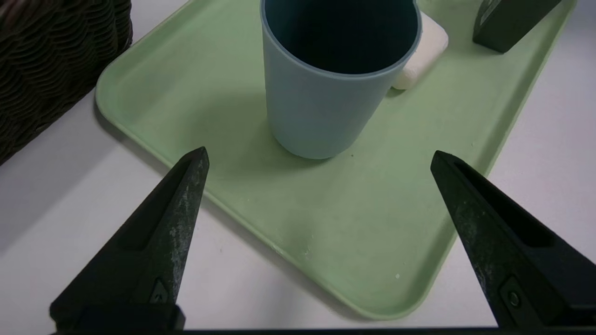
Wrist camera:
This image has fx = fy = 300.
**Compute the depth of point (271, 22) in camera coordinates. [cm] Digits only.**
14.5

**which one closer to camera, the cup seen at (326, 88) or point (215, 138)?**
cup seen at (326, 88)

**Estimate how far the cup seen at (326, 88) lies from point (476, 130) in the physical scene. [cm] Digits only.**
17.3

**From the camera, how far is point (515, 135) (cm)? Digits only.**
24.2

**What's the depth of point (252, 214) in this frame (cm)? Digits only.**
20.3

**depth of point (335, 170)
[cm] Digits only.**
21.8

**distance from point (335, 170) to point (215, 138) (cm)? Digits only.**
9.1

